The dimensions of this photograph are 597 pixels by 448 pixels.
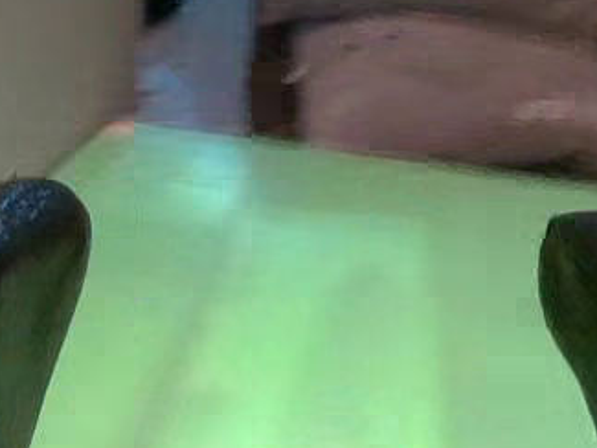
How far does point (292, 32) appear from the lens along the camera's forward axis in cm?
88.6

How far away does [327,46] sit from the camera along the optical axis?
0.862m

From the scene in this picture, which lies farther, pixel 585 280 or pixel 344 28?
pixel 344 28

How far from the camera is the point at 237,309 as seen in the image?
17.35 inches

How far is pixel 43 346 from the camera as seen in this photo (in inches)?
3.44

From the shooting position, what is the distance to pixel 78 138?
23.20 inches

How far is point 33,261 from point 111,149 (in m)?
0.534

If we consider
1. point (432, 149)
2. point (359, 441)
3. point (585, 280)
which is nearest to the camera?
point (585, 280)

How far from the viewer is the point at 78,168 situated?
1.857 ft

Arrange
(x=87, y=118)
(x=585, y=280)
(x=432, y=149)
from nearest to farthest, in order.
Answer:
1. (x=585, y=280)
2. (x=87, y=118)
3. (x=432, y=149)

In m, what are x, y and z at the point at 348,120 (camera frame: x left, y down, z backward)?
(-0.054, -0.114, -0.818)

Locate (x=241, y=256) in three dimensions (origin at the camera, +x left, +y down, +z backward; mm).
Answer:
(37, 20, -485)

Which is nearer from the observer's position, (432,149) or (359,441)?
(359,441)

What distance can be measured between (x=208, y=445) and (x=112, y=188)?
248 mm

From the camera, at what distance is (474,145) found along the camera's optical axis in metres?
0.828

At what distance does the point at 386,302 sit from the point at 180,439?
154 mm

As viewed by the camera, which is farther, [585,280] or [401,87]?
[401,87]

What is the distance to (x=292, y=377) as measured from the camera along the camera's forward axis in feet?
1.304

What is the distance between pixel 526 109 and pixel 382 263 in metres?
0.430

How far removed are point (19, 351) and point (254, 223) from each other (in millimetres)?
440

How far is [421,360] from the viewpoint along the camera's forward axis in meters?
0.412

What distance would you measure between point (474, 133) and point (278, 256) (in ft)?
1.357

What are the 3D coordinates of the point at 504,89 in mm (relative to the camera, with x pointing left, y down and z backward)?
(-230, -151, -840)
